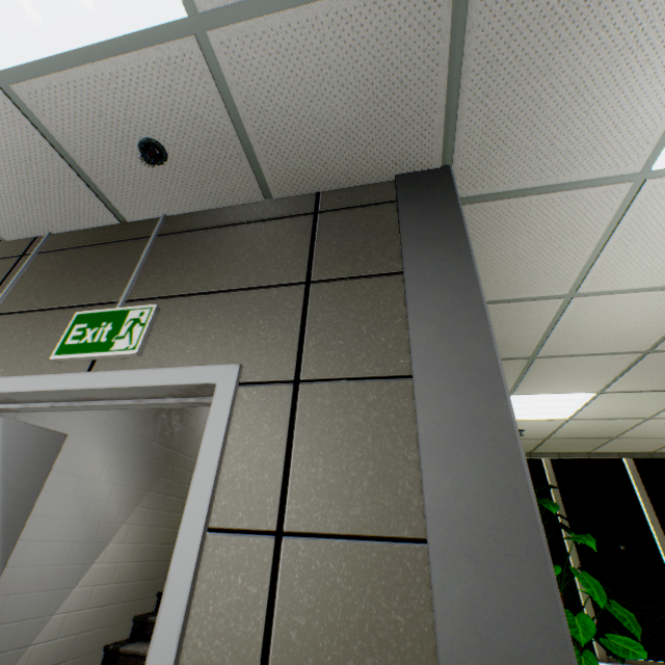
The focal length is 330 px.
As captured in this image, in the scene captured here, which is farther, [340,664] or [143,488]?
[143,488]

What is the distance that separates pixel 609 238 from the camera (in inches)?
82.3

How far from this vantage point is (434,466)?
0.99 metres

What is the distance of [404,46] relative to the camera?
4.39ft

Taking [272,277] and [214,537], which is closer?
[214,537]

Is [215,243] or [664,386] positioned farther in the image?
[664,386]

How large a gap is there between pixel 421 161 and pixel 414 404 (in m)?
1.30

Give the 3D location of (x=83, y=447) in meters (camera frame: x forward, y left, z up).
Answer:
(3.04, 2.28, -1.05)

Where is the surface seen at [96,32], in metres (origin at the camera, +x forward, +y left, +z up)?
(1.35, 0.96, 1.22)

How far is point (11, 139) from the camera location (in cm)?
174

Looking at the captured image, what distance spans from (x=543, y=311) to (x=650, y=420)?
366 centimetres

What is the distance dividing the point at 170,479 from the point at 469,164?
4515 mm

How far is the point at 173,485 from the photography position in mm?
4156

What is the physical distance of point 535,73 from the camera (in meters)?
1.39

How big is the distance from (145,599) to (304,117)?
15.8 ft

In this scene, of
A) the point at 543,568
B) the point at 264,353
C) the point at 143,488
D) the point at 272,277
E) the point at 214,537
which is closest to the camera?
the point at 543,568

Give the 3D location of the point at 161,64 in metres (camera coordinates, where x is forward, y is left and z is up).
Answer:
(1.43, 0.74, 1.15)

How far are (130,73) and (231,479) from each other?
5.77 feet

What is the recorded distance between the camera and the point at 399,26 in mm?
1289

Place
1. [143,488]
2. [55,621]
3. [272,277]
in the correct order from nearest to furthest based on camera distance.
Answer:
[272,277], [55,621], [143,488]

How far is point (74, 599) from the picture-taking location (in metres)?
2.87

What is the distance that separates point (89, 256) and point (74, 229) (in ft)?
1.28

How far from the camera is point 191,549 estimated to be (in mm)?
989
